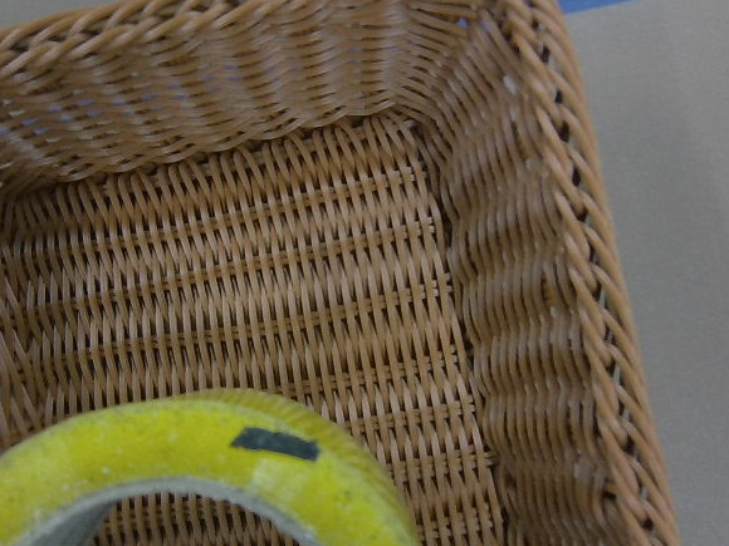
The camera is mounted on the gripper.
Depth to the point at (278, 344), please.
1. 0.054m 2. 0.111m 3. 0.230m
3.
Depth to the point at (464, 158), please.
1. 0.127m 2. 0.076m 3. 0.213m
3.
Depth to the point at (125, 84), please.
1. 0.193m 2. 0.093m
1.
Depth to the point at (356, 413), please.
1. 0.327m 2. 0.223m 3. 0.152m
2.
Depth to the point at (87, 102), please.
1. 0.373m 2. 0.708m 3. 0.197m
3.
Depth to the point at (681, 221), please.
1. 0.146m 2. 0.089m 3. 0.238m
3.
